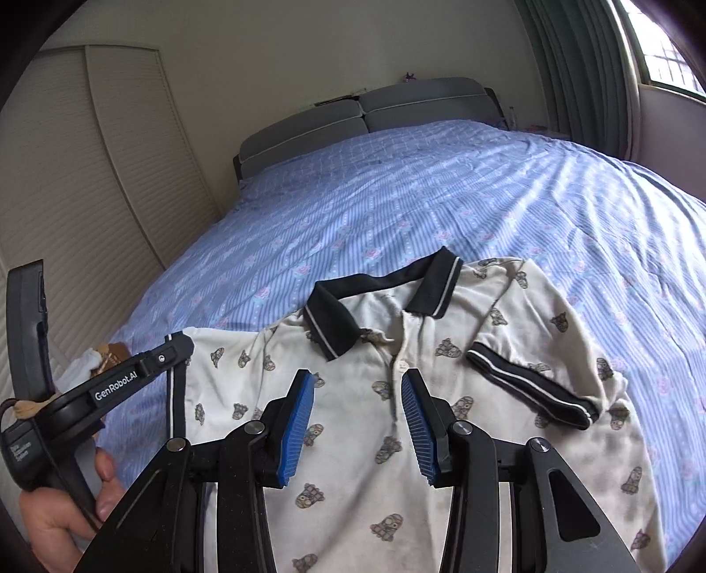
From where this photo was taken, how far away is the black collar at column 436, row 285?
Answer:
~26.6 cm
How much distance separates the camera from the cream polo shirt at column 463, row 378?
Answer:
~19.8 cm
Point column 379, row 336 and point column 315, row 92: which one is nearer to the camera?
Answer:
Point column 379, row 336
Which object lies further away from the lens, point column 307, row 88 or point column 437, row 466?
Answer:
Point column 307, row 88
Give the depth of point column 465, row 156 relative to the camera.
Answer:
~68.7 cm
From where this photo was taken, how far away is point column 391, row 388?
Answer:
~21.5 cm
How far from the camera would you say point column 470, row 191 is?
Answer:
~45.1 cm
